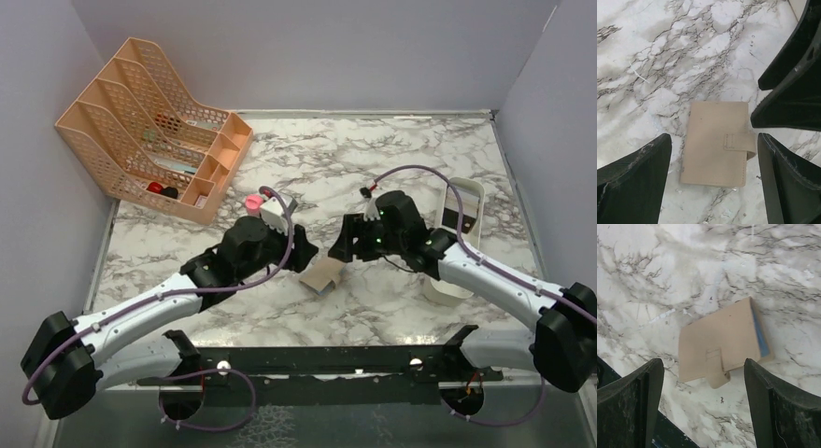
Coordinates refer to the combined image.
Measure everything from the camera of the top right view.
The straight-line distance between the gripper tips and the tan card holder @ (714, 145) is 5.2 inches.
